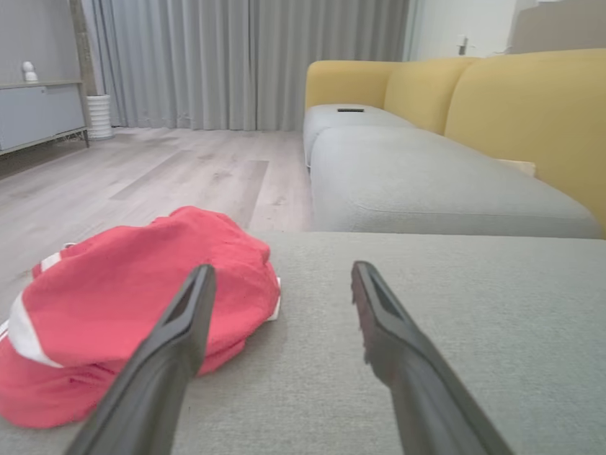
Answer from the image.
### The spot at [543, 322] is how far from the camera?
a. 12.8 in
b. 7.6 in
a.

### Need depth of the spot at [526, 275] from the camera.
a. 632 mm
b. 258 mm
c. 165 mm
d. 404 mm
d.

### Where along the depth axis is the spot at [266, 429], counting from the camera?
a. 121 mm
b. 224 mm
b.

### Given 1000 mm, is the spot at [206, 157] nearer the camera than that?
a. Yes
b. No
b.

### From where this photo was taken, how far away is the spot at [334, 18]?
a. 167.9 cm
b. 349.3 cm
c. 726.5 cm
b.

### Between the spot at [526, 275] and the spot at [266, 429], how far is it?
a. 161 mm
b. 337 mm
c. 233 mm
b.

